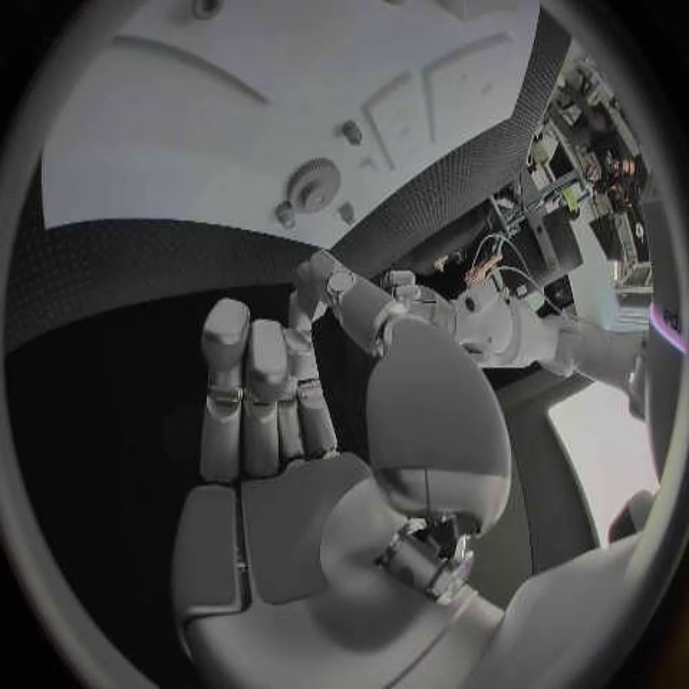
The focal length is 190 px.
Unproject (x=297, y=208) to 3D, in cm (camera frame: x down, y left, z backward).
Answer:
(-11.9, 4.5, -19.0)

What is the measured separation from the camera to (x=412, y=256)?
130.4 centimetres

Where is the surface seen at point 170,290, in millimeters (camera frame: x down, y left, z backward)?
(-56, 221, -192)

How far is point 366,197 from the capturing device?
25.5cm

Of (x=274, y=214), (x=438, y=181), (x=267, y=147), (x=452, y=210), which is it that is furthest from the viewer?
(x=452, y=210)

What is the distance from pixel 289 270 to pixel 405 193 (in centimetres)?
24.2

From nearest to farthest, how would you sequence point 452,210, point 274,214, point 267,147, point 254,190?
1. point 267,147
2. point 254,190
3. point 274,214
4. point 452,210

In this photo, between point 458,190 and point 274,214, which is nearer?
point 274,214

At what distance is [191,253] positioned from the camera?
0.17m

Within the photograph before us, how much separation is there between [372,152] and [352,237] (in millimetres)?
185

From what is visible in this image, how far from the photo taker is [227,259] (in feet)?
0.72

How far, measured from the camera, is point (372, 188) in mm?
242

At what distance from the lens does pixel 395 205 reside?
1.050 ft

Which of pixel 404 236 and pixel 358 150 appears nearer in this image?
pixel 358 150

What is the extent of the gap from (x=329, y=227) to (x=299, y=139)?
15.9cm

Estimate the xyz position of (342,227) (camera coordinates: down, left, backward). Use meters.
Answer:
(-0.160, -0.005, -0.308)

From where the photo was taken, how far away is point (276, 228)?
22.2 centimetres

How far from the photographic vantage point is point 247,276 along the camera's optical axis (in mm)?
288

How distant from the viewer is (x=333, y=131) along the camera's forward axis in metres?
0.13

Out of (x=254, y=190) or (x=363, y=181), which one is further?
(x=363, y=181)

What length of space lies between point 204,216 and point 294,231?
13.0cm

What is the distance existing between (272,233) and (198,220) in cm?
9.8

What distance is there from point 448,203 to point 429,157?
0.25 m
